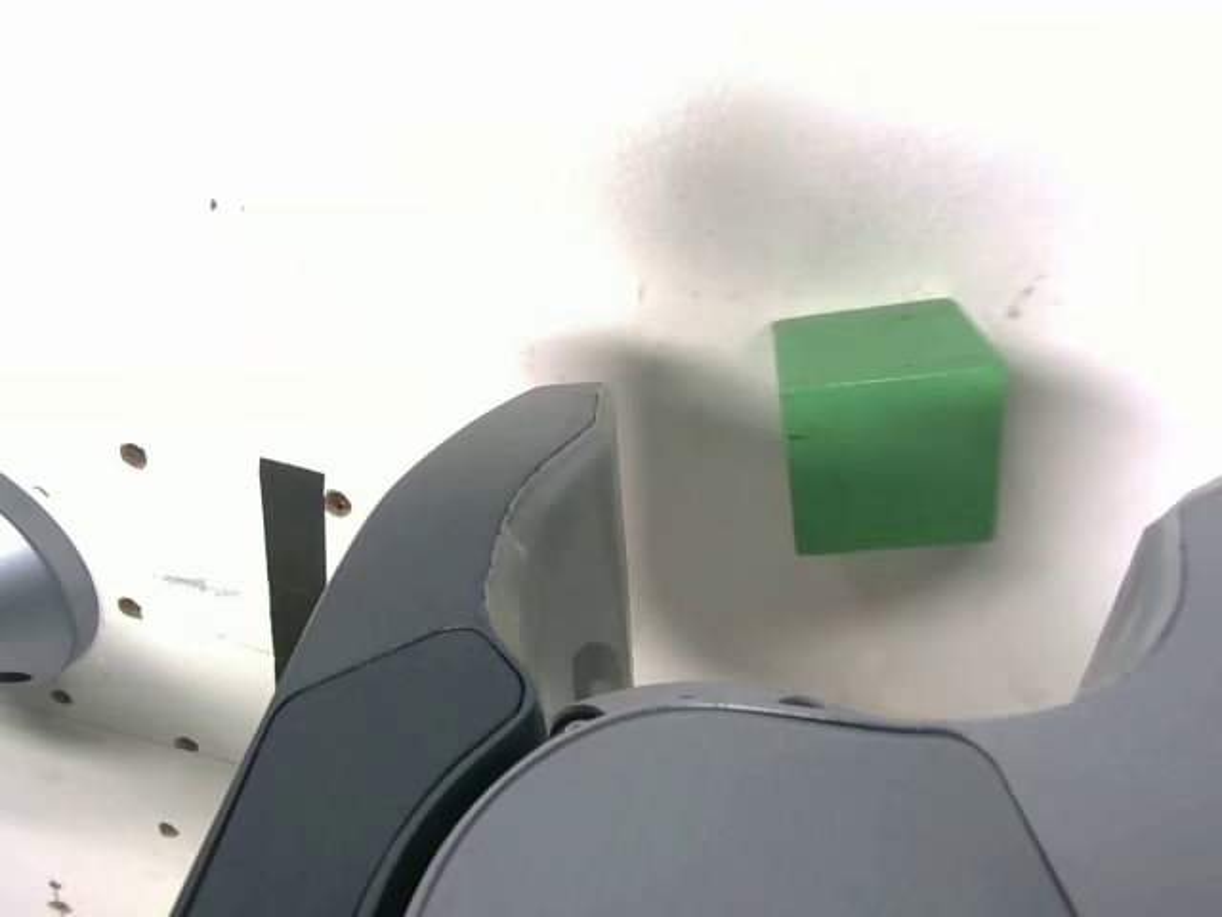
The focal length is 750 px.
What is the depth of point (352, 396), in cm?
20.1
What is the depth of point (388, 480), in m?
0.213
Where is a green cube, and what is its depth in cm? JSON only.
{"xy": [888, 421], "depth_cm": 14.0}
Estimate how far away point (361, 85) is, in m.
0.161
